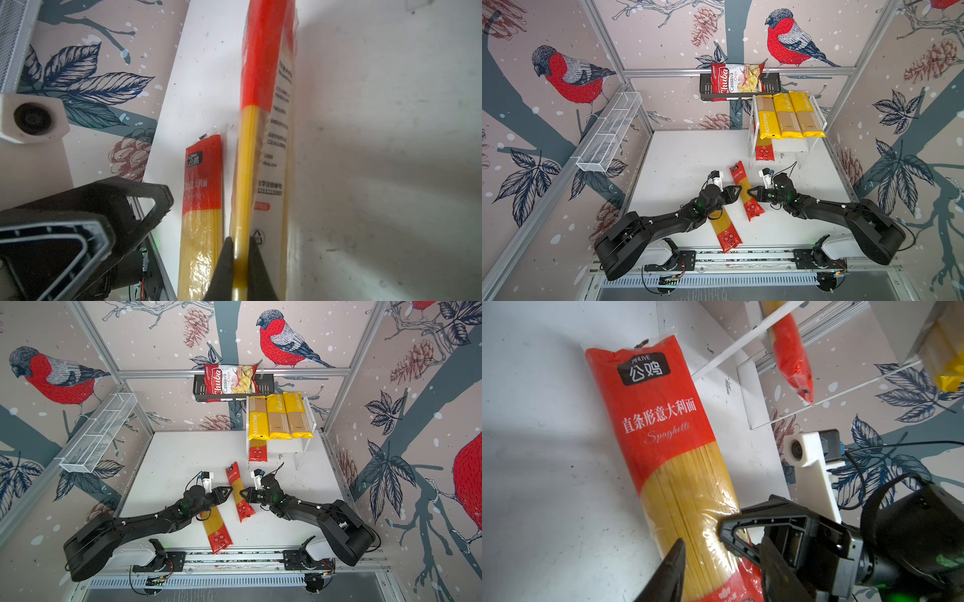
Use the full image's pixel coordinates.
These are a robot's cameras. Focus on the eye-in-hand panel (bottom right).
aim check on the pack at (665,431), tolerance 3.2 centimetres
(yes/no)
No.

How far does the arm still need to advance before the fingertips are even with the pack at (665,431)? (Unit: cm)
8

